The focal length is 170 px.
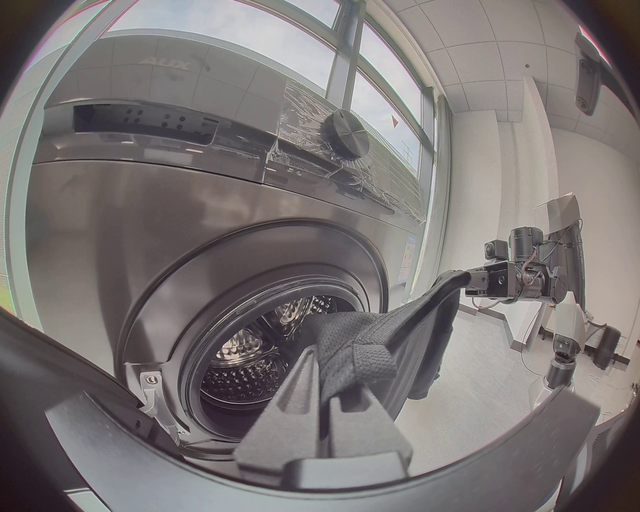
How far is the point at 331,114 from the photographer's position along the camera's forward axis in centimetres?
15.3

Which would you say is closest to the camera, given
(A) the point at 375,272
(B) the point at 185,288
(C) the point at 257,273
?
(B) the point at 185,288

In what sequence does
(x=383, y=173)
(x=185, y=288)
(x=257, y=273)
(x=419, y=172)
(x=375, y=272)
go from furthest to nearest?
(x=419, y=172) → (x=375, y=272) → (x=383, y=173) → (x=257, y=273) → (x=185, y=288)

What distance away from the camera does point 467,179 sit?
167.1 cm

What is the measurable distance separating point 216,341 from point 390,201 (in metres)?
0.293

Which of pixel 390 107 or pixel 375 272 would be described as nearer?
pixel 375 272

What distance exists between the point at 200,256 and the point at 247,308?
0.217 feet

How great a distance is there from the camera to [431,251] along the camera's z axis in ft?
6.232

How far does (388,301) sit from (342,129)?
1.063 ft

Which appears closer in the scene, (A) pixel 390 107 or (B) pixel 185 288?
(B) pixel 185 288

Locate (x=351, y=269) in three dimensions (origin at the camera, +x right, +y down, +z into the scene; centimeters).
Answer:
(4.8, 1.9, 25.2)

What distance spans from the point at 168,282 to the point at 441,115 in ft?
9.777

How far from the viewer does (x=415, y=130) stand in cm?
151.4

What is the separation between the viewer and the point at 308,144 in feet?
0.469

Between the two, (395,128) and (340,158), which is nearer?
(340,158)

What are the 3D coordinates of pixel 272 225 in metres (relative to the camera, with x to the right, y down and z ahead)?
(-0.043, -0.028, 0.154)

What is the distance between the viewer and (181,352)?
0.123 m

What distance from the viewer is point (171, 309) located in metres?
0.113

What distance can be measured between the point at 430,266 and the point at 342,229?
2226mm

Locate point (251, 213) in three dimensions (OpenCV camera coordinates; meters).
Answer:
(-0.056, -0.036, 0.137)

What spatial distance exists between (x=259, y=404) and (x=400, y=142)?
2072mm

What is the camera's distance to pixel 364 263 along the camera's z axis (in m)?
0.265

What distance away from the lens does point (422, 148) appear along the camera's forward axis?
5.405 feet
